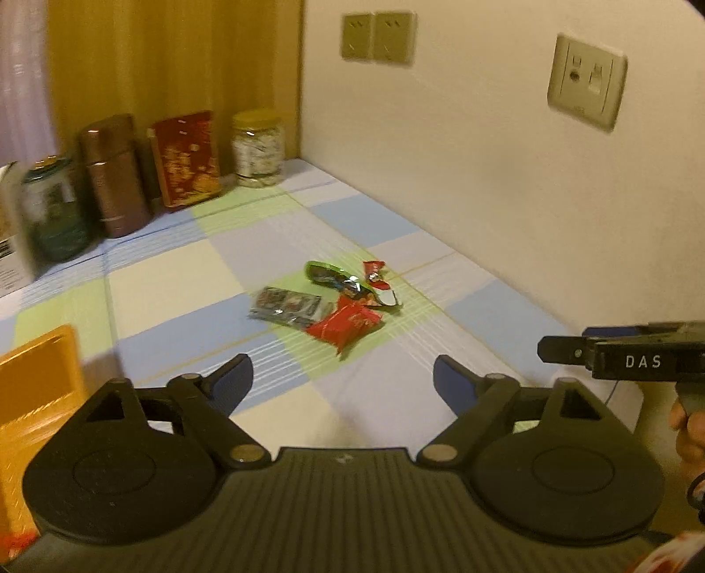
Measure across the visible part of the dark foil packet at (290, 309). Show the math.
Physical size ≈ 3.9 cm
Edges: (288, 326), (294, 291)
Apparent size = √((294 − 288)² + (326 − 291)²) = 36 px
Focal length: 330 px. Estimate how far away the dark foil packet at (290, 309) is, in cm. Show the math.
Distance from the camera = focal length × physical size ÷ apparent size = 330 × 3.9 ÷ 36 = 35.8 cm
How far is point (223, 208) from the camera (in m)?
0.538
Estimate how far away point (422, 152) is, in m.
0.459
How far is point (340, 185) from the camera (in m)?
0.619
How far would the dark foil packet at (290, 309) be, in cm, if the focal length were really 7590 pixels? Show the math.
Distance from the camera = focal length × physical size ÷ apparent size = 7590 × 3.9 ÷ 36 = 822.2 cm
